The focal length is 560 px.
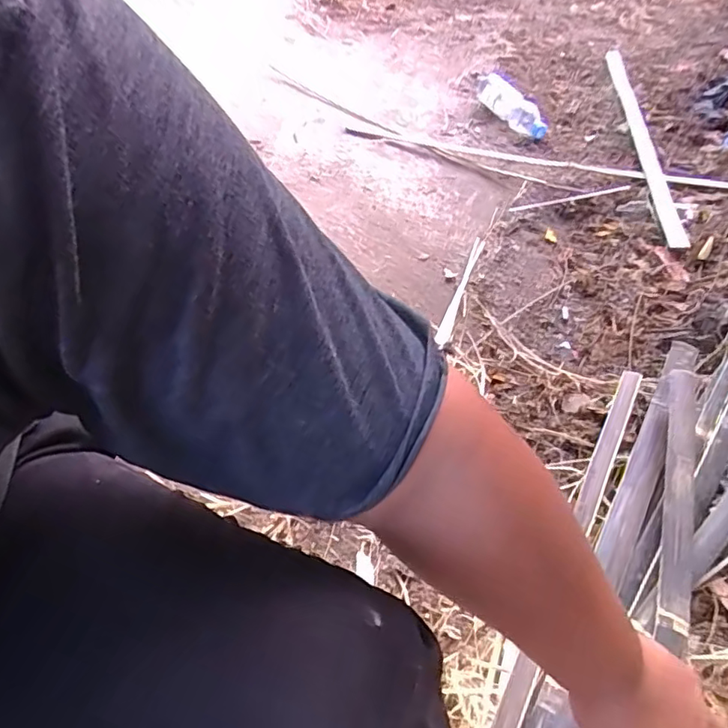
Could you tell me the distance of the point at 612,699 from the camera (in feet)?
1.235

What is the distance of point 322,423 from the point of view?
0.214 meters

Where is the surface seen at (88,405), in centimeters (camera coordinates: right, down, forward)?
(-9.3, 1.4, 18.8)

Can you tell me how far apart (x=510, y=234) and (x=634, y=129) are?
19.04 inches

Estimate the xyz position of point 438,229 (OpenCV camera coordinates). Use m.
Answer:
(0.147, -0.267, 1.108)

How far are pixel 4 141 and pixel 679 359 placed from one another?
0.853m

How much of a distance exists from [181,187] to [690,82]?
160.9 cm

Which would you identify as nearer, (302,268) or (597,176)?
(302,268)

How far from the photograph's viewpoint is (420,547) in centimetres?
29.1

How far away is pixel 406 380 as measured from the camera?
241 mm

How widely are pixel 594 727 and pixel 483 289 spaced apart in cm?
72.3

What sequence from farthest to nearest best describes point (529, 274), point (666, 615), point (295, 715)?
point (529, 274), point (666, 615), point (295, 715)

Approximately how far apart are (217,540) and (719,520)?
21.08 inches

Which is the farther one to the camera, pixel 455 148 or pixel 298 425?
pixel 455 148

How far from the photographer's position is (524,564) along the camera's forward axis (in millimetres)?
284

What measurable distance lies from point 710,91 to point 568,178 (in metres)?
0.452

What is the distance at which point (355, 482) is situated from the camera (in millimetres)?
233

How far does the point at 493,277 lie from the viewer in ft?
3.330

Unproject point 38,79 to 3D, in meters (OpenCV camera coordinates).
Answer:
(-0.074, -0.064, 0.128)

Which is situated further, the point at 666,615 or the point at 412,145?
the point at 412,145

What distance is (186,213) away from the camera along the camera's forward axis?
0.525 feet

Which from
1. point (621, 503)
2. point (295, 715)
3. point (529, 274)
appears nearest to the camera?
point (295, 715)

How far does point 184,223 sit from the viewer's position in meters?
0.160
